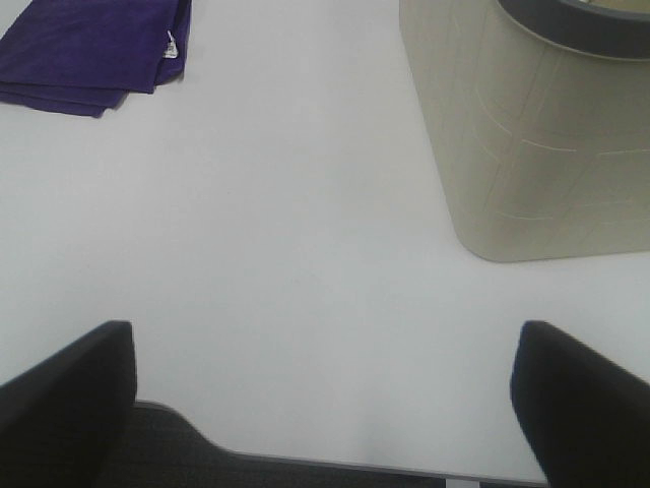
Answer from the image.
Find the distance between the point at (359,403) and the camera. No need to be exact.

Approximately 32 cm.

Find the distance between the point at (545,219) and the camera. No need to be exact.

Approximately 31 cm.

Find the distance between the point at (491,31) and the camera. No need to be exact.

Approximately 24 cm.

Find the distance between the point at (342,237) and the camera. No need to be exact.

Approximately 39 cm.

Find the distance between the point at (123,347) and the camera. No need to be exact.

Approximately 11 cm.

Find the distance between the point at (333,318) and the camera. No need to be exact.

Approximately 36 cm.

